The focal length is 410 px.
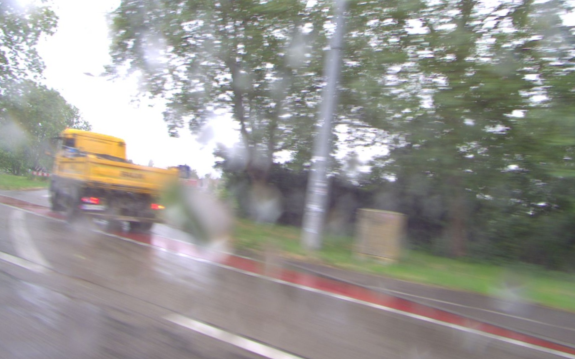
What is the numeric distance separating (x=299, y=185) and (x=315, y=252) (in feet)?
32.1

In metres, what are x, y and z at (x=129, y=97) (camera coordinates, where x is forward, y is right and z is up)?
(25.68, -9.57, 4.78)

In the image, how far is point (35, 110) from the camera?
3675 centimetres

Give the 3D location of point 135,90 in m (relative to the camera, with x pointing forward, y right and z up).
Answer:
(25.69, -9.17, 5.14)

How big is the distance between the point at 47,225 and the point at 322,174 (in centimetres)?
770

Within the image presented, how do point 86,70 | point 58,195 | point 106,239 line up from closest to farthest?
point 106,239 < point 58,195 < point 86,70

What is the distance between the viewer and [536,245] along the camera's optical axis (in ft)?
47.5

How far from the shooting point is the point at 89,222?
36.9 feet

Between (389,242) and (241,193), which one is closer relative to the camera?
(389,242)

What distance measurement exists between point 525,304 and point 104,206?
10871 mm

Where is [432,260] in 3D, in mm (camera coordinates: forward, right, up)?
(12751, 4625, -2484)

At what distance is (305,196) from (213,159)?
299 inches

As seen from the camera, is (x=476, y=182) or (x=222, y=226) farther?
(x=222, y=226)

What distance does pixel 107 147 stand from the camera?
52.1ft

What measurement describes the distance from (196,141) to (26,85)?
18087 mm

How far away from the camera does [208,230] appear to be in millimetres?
14706

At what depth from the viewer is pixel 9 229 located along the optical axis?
9.97 meters

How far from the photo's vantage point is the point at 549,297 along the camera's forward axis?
827 cm

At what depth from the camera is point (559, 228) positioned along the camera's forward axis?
14.1 m

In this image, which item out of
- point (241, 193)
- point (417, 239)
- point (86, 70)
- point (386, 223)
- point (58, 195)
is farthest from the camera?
point (241, 193)

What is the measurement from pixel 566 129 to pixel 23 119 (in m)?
38.2

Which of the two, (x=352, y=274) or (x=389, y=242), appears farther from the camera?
(x=389, y=242)

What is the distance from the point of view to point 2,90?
35.6m
